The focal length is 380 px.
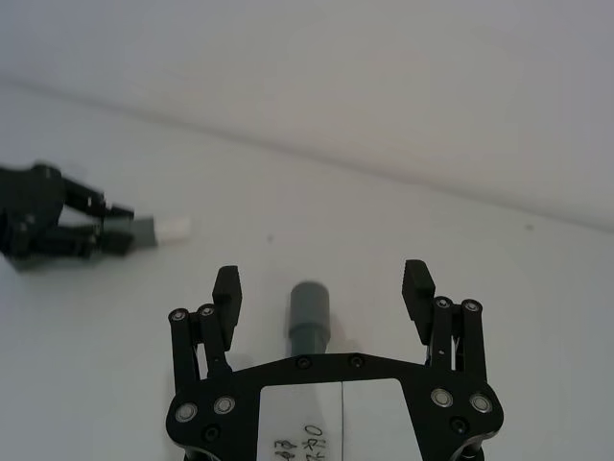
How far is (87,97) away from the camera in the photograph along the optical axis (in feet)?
1.50

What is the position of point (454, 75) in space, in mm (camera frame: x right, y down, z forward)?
(127, -136, 328)

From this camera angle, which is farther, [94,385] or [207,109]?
[207,109]

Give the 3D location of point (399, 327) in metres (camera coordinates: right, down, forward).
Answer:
(0.064, 0.069, 0.267)

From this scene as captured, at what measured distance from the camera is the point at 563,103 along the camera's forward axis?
323 millimetres

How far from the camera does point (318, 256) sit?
1.034 ft

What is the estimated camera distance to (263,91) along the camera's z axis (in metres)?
0.38

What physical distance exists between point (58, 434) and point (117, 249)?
0.13m

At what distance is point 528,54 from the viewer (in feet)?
1.00

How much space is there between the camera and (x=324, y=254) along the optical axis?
0.32 meters

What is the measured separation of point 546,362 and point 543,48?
0.24 meters

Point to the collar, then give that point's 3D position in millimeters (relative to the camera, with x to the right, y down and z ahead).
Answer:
[310,308], at (1, 49, 235)

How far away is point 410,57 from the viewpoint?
328 mm

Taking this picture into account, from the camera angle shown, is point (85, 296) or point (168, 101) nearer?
point (85, 296)

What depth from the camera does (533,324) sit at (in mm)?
277

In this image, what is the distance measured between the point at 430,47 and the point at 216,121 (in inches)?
9.18

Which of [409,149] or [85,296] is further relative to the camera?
[409,149]

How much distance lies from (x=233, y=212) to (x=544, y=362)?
0.870 feet
